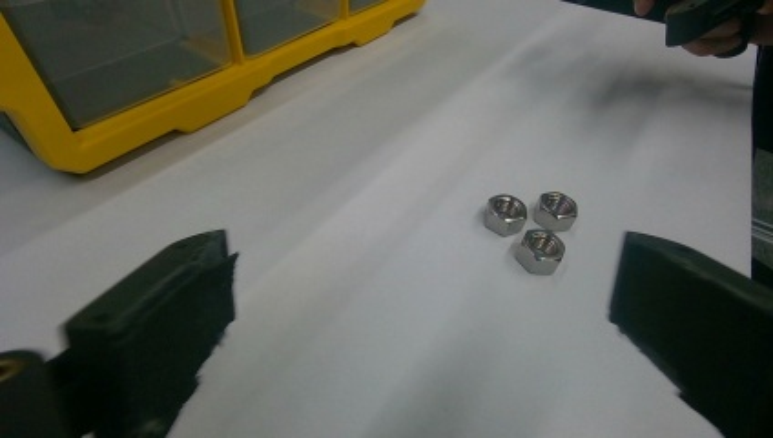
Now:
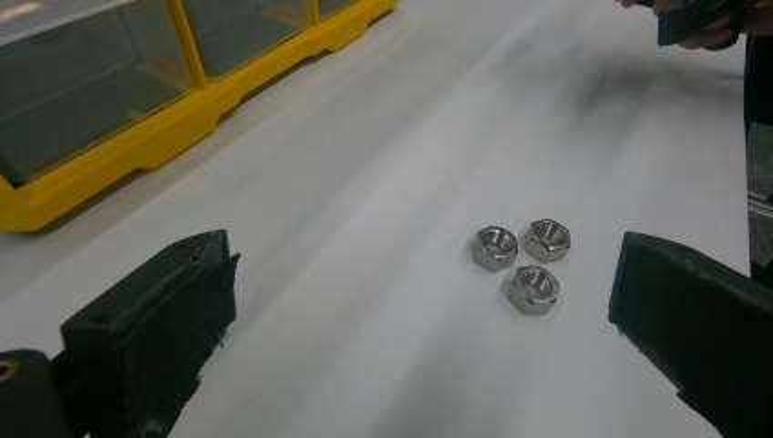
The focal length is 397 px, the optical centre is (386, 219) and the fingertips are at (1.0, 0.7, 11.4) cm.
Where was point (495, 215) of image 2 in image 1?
[507, 186]
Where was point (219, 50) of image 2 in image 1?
[257, 33]
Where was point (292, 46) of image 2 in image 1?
[323, 35]
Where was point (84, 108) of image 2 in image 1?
[134, 69]
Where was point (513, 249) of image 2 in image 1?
[522, 215]
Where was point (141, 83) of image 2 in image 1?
[183, 55]
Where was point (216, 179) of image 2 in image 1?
[246, 144]
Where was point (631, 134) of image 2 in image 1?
[642, 133]
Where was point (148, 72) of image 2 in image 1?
[190, 48]
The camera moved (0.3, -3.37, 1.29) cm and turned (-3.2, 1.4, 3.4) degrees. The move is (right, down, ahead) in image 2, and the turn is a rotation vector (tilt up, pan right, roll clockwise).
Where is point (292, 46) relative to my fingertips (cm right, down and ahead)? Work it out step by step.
In image 1: (323, 35)
Lens distortion: small
Corrected for the turn = (323, 35) rotated by (3.2, -1.4, -3.4) degrees = (299, 11)
Shift in y = 11 - 46 = -35 px
Pixels from centre = 11 - 219 = -208 px
Depth = (focal length · move down - pixels from centre · move ahead) / shift = (397 · (-3.37) - (-208) · 1.29) / (-35) = (-1337.89 - (-268.32)) / (-35) = -1069.57 / (-35) = 30.6 cm
Right of the camera = (x - centre x) · depth / focal length = (292 - 386) · 30.6 / 397 = -7.2 cm
Down from the camera = (y - centre y) · depth / focal length = (46 - 219) · 30.6 / 397 = -13.3 cm
From the fingertips = (right, down, depth) - fingertips = (-7.2, -13.3, 30.6) - (1.0, 0.7, 11.4) = (-8.2, -14.0, 19.2) cm
Between the fingers? no
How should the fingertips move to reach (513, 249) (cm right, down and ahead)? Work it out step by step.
In image 1: (522, 215)
Lens distortion: small
Corrected for the turn = (522, 215) rotated by (3.2, -1.4, -3.4) degrees = (510, 185)
Shift in y = 185 - 249 = -64 px
Pixels from centre = 185 - 219 = -34 px
Depth = (focal length · move down - pixels from centre · move ahead) / shift = (397 · (-3.37) - (-34) · 1.29) / (-64) = (-1337.89 - (-43.86)) / (-64) = -1294.03 / (-64) = 20.2 cm
Right of the camera = (x - centre x) · depth / focal length = (513 - 386) · 20.2 / 397 = 6.5 cm
Down from the camera = (y - centre y) · depth / focal length = (249 - 219) · 20.2 / 397 = 1.5 cm
From the fingertips = (right, down, depth) - fingertips = (6.5, 1.5, 20.2) - (1.0, 0.7, 11.4) = (5.5, 0.8, 8.8) cm
Between the fingers? no
